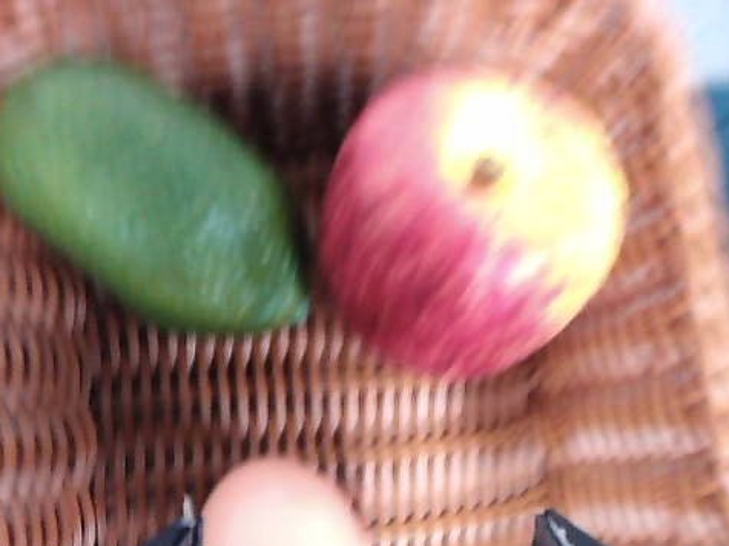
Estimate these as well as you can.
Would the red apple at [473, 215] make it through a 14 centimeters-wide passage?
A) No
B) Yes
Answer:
B
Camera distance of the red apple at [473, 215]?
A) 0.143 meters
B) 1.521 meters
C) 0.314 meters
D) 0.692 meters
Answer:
A
